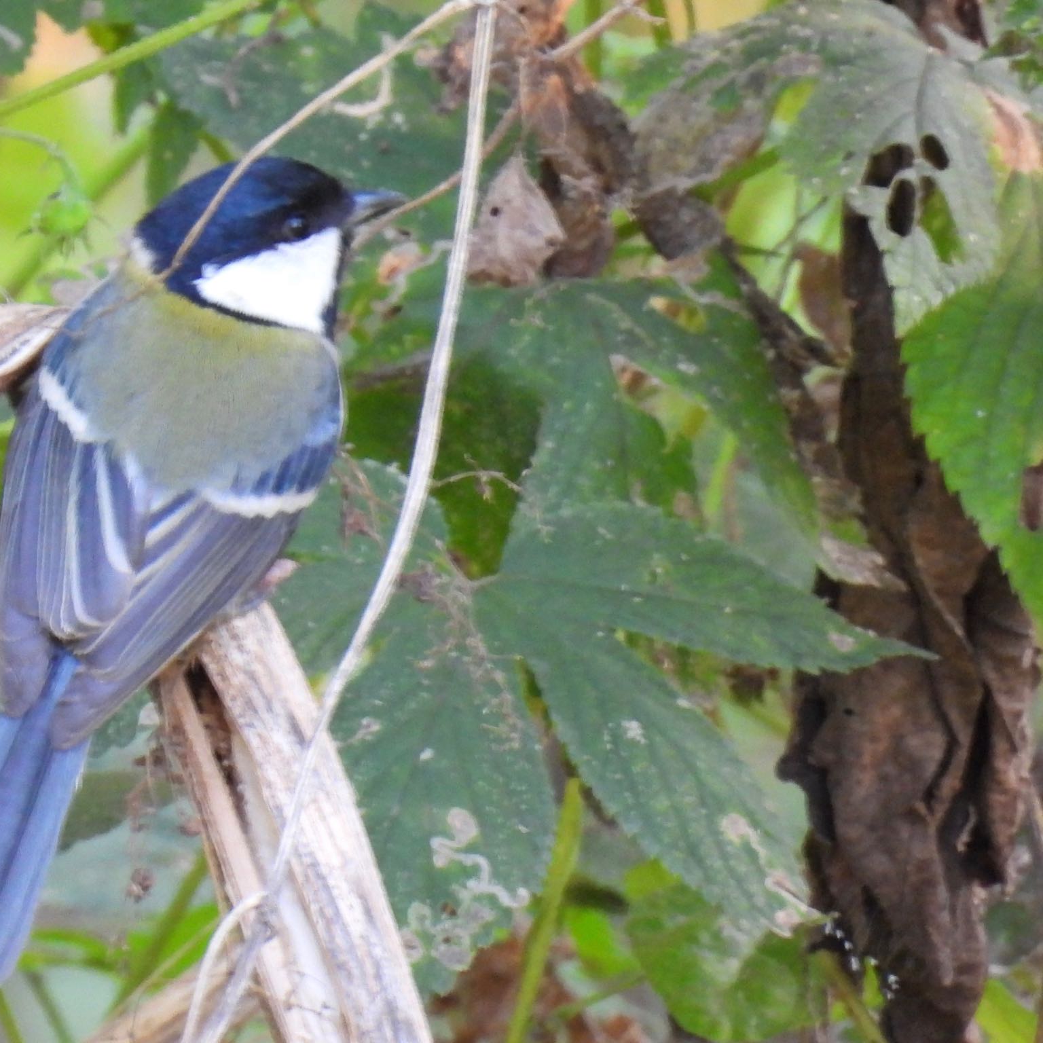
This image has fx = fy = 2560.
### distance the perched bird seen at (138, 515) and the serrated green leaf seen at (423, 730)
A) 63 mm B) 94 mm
A) 63 mm

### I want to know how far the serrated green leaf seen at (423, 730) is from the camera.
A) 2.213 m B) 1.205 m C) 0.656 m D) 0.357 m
D) 0.357 m

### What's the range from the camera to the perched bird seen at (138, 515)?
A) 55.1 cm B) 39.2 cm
B) 39.2 cm

